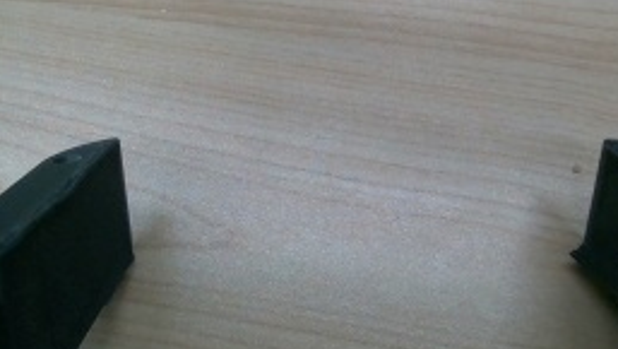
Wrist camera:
**depth of the spot at column 333, row 292
[meters] Just the number.**
0.099

**Looking at this photo, what's the depth of the spot at column 345, row 15? [meters] Just the number.**
0.123

**Is the spot at column 138, row 249 more remote from the camera than the spot at column 280, row 15? Reply YES or NO.**
NO

**Less than 0.04 m between the lens and the spot at column 92, row 198? Reply YES or NO.**
NO

**What's the z-distance of the spot at column 523, row 186 from the camera? [meters] Just the number.**
0.106

**depth from camera for the spot at column 575, row 205
[meters] Just the number.**
0.104

